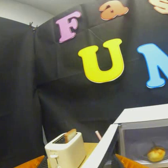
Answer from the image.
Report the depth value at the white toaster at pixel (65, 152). 42 centimeters
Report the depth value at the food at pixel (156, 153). 33 centimeters
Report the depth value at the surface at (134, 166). 9 centimeters
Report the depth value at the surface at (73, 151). 45 centimeters
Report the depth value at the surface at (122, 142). 35 centimeters
